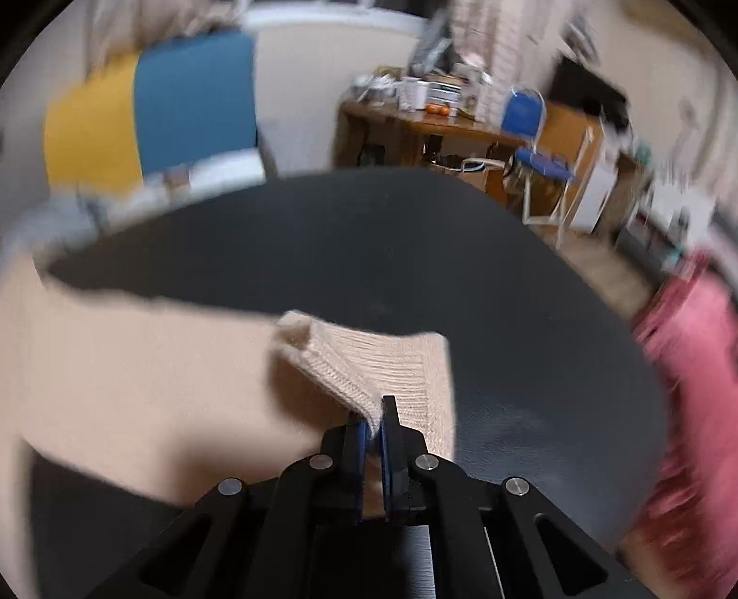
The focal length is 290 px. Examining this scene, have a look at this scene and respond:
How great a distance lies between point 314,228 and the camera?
10.66 inches

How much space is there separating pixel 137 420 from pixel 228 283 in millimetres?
126

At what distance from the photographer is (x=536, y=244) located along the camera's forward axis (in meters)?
0.288

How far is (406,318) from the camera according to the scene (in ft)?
0.634

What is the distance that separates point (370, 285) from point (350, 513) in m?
0.170

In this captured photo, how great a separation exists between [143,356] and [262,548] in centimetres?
14.8

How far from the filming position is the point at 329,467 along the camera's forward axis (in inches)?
2.73

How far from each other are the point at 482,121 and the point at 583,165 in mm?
724

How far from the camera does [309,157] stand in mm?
1106

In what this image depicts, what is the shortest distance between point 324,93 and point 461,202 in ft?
3.229

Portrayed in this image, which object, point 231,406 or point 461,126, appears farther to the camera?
point 461,126

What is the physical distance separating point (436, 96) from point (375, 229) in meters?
0.891

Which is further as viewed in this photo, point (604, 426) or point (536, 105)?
point (536, 105)

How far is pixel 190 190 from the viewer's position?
0.515m

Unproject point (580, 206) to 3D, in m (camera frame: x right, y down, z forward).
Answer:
(1.206, -0.566, 1.291)

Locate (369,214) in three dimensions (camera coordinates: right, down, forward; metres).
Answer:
(0.000, -0.090, 0.297)

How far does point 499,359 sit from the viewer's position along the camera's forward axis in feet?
0.566

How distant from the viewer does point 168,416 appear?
0.368ft

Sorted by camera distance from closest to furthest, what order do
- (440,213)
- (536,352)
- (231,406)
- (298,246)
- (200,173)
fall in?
(231,406), (536,352), (298,246), (440,213), (200,173)

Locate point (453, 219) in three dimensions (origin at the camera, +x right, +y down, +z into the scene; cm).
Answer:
(9.2, -8.9, 30.4)

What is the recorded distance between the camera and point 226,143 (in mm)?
711

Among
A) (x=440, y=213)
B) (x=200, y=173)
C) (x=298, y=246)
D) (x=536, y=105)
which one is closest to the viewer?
(x=298, y=246)

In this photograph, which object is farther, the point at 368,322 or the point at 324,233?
the point at 324,233
